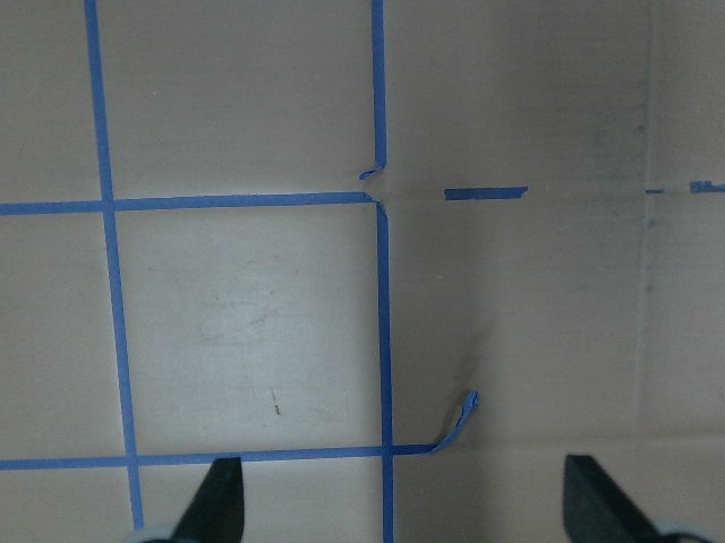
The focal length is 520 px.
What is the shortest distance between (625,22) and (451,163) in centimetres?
19.4

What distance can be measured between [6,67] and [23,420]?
0.318 metres

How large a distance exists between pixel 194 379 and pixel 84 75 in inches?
11.21

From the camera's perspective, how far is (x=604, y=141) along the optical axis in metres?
0.468

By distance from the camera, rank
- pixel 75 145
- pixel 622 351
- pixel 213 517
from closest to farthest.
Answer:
pixel 213 517
pixel 75 145
pixel 622 351

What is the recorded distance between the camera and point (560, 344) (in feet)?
1.615

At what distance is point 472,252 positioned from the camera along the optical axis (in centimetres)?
47.8

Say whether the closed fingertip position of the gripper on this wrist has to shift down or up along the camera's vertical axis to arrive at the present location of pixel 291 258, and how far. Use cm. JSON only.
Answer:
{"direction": "up", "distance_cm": 7.0}

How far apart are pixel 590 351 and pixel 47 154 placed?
52.3 cm

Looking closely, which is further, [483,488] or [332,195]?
[483,488]

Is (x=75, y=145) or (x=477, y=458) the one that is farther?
(x=477, y=458)

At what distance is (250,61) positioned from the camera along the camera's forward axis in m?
0.451

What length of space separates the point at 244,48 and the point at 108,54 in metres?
0.116

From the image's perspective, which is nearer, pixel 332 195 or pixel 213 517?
pixel 213 517

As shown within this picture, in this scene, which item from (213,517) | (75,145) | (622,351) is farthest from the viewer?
(622,351)

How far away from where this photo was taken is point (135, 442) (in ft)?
1.622

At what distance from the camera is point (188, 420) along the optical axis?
49.3cm

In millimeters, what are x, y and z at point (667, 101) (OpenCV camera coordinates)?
(267, -151, 465)

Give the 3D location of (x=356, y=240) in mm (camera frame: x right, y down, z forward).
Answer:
(-10, -28, 474)

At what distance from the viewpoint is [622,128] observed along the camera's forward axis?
467 mm

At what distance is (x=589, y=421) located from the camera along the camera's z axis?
1.652 feet

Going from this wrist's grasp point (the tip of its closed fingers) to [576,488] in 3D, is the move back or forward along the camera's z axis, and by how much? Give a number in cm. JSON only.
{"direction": "back", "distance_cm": 2.4}

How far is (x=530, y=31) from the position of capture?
1.490ft

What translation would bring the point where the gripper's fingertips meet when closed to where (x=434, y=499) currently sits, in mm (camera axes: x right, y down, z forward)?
(53, 165, 350)

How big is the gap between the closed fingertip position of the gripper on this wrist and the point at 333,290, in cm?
32.5

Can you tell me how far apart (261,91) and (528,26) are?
0.238 metres

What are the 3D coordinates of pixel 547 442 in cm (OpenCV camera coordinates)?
(17.4, 16.6, 50.5)
